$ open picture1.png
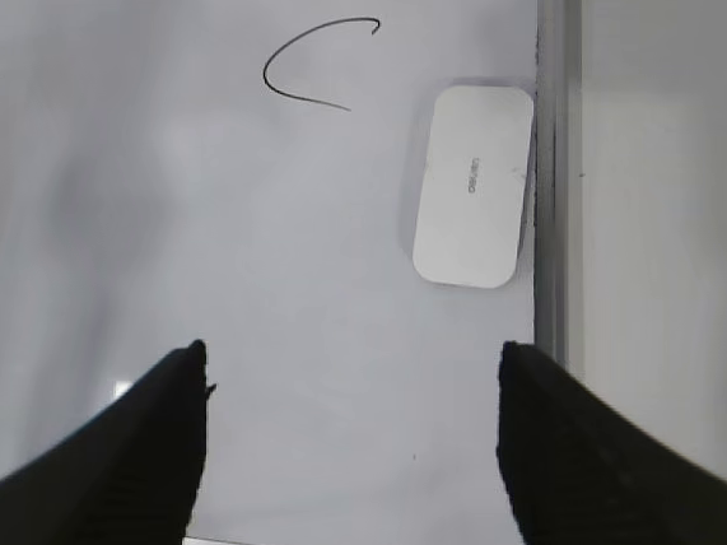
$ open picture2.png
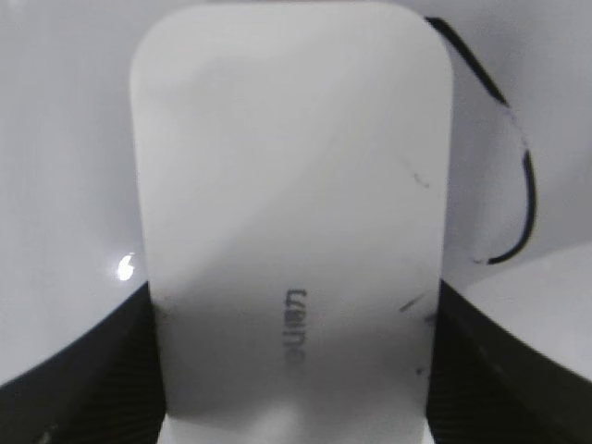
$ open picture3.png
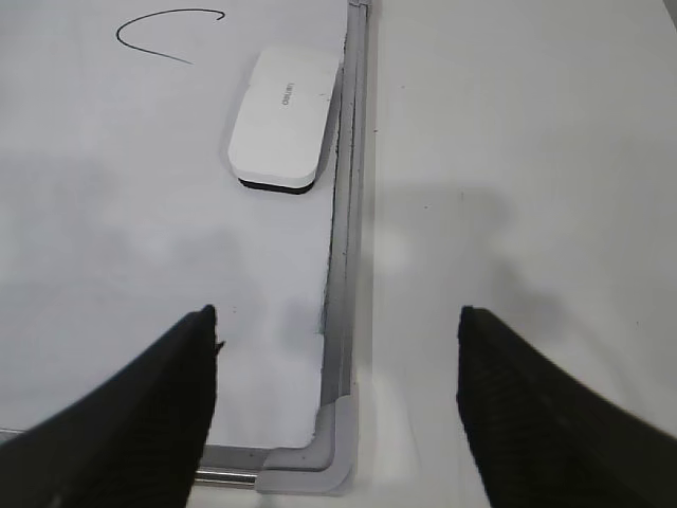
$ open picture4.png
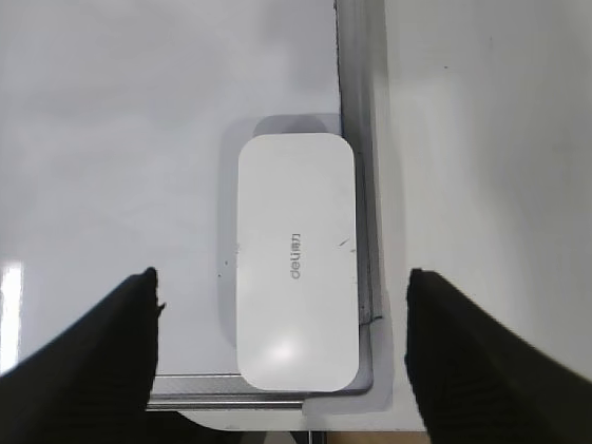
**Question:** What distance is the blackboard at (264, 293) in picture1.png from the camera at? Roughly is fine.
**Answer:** about 43 centimeters

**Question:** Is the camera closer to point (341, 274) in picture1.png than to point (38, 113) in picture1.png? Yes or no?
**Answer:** yes

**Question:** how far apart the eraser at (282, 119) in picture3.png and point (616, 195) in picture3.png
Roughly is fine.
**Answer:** about 26 centimeters

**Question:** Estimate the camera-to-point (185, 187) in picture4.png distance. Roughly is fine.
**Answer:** about 31 centimeters

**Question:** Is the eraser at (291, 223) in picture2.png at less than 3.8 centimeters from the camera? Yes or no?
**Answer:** no

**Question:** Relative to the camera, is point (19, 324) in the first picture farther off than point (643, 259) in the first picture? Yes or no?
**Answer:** yes

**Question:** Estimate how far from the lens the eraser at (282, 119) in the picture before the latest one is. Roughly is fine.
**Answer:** about 37 centimeters

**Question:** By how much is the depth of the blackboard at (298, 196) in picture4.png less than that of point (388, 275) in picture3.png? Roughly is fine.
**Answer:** 8 centimeters

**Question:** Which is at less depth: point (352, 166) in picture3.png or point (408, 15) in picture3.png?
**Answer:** point (352, 166) in picture3.png

